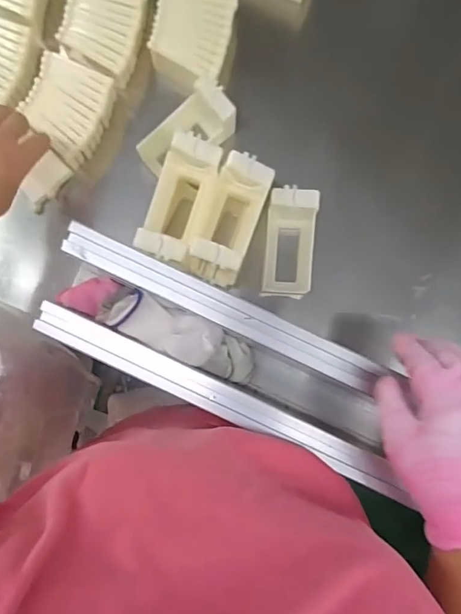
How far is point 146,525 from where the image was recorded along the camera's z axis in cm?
22.9

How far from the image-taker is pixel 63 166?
54.7 centimetres

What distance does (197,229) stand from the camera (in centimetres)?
49.0

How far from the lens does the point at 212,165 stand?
19.01 inches

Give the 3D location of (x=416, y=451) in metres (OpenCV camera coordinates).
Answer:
(0.133, 0.108, 0.331)

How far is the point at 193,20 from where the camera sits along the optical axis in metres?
0.537

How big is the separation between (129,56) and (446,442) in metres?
0.500

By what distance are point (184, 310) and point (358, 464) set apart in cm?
20.6

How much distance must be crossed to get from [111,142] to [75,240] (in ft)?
0.683

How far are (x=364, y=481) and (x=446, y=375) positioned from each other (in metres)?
0.119

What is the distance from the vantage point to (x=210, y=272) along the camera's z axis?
1.586 ft

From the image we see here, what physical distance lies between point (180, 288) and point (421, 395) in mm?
218

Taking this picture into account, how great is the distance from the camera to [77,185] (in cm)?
56.5

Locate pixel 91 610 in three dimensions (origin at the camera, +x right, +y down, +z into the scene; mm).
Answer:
(-60, 131, 177)

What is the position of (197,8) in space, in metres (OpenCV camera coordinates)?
(-0.039, -0.299, 0.536)

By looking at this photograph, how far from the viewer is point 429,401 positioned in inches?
13.48

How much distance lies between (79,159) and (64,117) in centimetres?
4.3

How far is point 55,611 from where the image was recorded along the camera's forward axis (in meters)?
0.169
